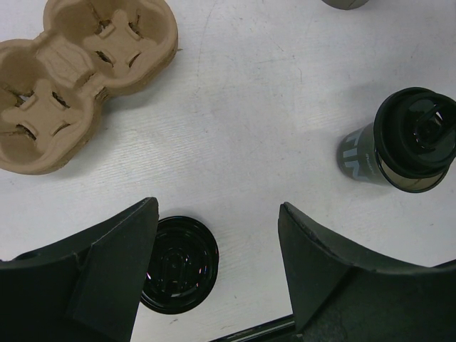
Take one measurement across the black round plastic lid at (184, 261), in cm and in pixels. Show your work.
True span ≈ 9.5 cm
Edges: (172, 313), (194, 220)
Apparent span = √((194 − 172)² + (313 − 220)²) = 96 px
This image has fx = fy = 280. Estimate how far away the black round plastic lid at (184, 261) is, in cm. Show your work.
Distance = focal length × true span ÷ apparent span = 280 × 9.5 ÷ 96 = 27.7 cm
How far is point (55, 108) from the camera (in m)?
0.284
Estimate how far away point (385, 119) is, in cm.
26.3
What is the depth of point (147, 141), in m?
0.322
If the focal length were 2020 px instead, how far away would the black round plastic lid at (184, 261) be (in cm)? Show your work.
Distance = focal length × true span ÷ apparent span = 2020 × 9.5 ÷ 96 = 199.9 cm
